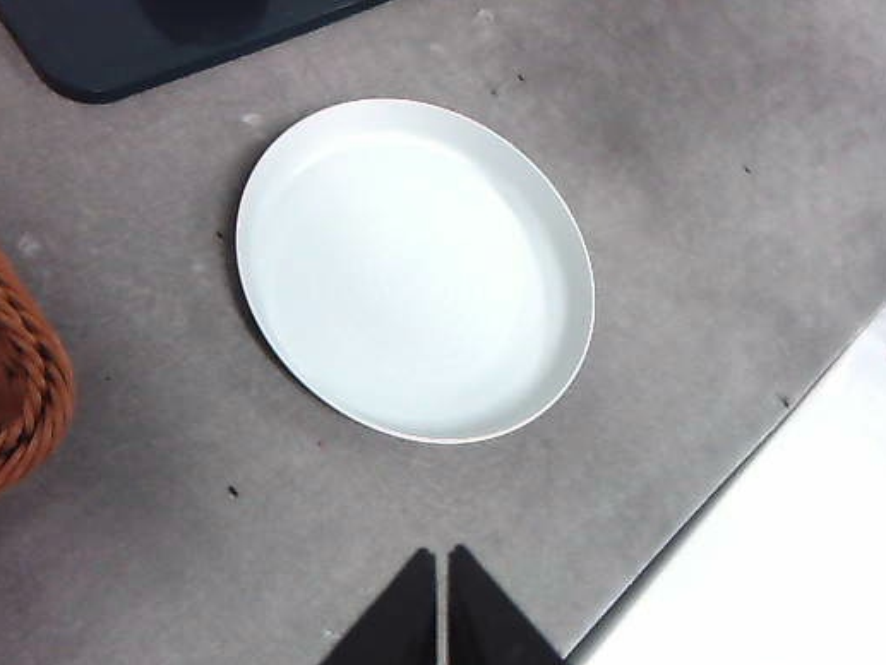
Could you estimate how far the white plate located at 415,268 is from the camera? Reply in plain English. Estimated at 0.399 m.
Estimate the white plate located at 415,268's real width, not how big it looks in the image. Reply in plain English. Close to 0.189 m.
